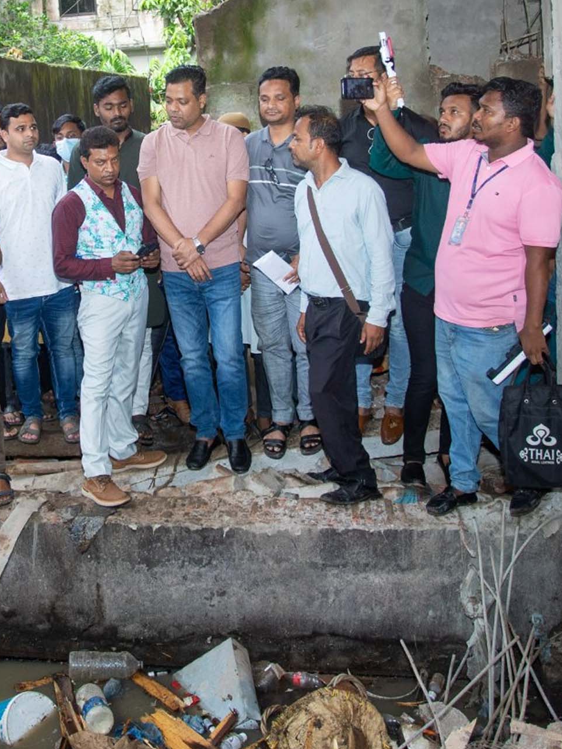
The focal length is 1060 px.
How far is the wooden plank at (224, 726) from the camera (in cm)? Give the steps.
Opposite edges: (236, 711), (210, 743)
Physical size ≈ 18.7 cm
Size in pixels = √((236 - 210)² + (743 - 711)²) = 41 px
Distance from the camera = focal length × physical size / size in pixels = 1060 × 18.7 / 41 = 483.5 cm
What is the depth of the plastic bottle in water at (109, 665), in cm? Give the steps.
Opposite edges: (68, 668), (141, 662)
Physical size ≈ 36.8 cm
Size in pixels = √((141 - 68)² + (668 - 662)²) = 73 px
Distance from the camera = focal length × physical size / size in pixels = 1060 × 36.8 / 73 = 534.4 cm
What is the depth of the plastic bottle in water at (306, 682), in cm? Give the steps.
Opposite edges: (288, 679), (325, 682)
Physical size ≈ 18.5 cm
Size in pixels = √((325 - 288)² + (682 - 679)²) = 37 px
Distance from the camera = focal length × physical size / size in pixels = 1060 × 18.5 / 37 = 530.0 cm
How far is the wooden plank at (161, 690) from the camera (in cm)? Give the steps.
Opposite edges: (135, 673), (183, 710)
Physical size ≈ 29.6 cm
Size in pixels = √((183 - 135)² + (710 - 673)²) = 61 px
Distance from the camera = focal length × physical size / size in pixels = 1060 × 29.6 / 61 = 514.4 cm
